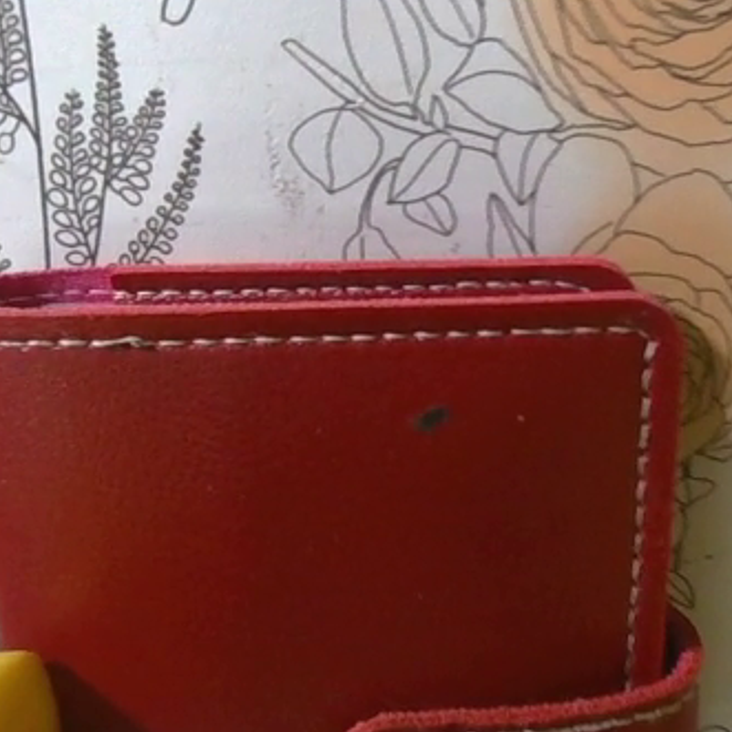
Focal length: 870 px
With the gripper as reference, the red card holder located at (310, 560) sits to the left.
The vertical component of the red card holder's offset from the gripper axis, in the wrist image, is 0.018 m up.
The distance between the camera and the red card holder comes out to 0.085 m.
